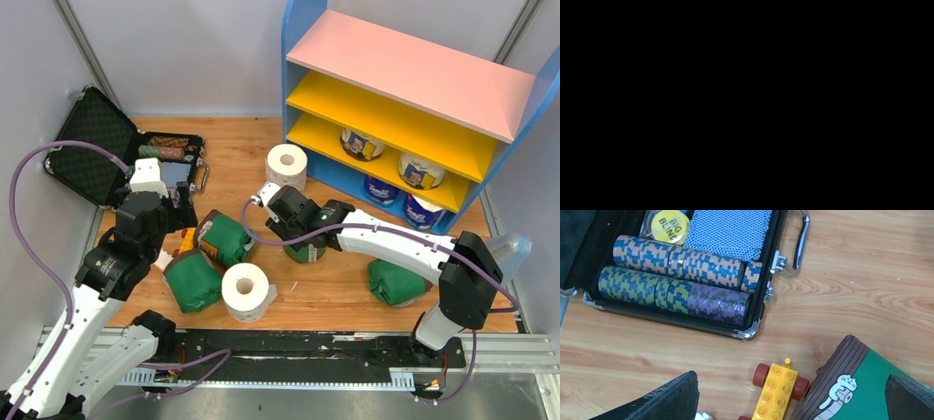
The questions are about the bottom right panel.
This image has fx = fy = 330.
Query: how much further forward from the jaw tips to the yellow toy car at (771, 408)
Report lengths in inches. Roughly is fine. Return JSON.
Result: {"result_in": 4}
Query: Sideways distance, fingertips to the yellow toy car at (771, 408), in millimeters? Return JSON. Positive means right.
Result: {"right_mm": -25}
